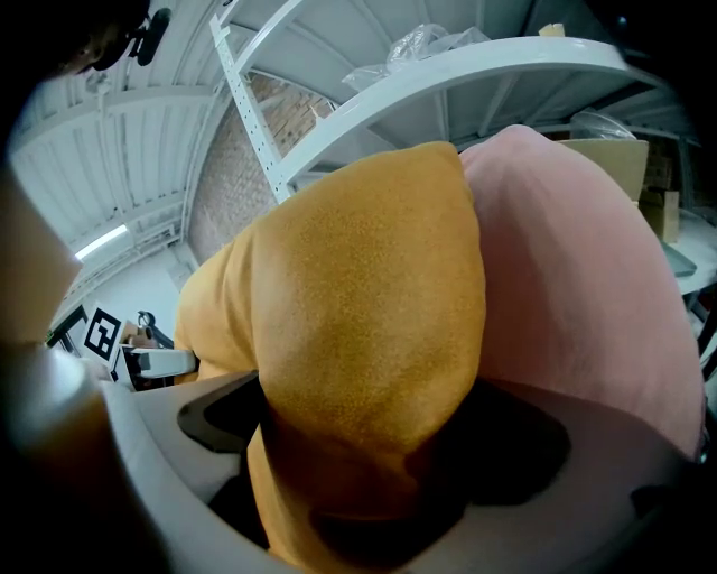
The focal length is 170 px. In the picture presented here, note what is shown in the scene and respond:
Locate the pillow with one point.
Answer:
(369, 293)

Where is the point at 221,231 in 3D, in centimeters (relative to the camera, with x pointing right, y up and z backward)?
(-181.3, 81.3, -181.5)

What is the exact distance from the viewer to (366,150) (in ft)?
1.219

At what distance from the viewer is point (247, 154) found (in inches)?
40.94

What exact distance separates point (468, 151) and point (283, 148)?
4.387 ft

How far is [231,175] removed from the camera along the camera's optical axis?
1.240m

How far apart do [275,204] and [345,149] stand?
1.184 meters

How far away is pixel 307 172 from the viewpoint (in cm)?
32.3

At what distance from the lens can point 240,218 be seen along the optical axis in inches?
58.61

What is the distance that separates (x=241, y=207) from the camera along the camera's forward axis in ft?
4.599

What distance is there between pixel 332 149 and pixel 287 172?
11.7 centimetres

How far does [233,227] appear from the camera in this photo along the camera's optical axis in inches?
64.15

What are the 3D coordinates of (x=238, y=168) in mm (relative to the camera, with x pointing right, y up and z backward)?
(-1108, 1146, -1160)

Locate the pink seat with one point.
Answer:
(582, 293)

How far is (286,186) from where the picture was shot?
332 millimetres

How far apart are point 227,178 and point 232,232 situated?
634 mm
